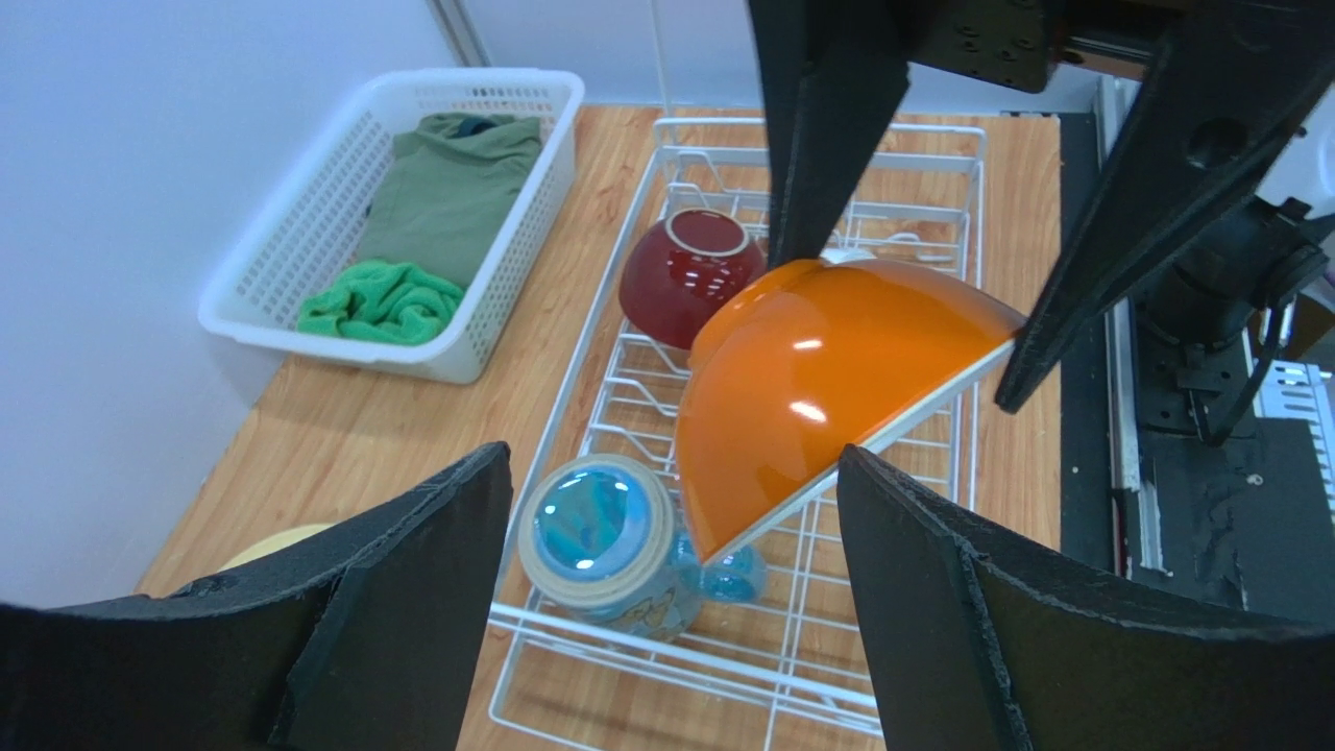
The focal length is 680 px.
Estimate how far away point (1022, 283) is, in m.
0.57
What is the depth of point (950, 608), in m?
0.09
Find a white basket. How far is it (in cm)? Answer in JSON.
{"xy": [294, 251], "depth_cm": 64.9}
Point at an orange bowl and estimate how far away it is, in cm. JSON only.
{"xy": [846, 345], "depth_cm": 15.8}
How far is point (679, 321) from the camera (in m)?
0.47
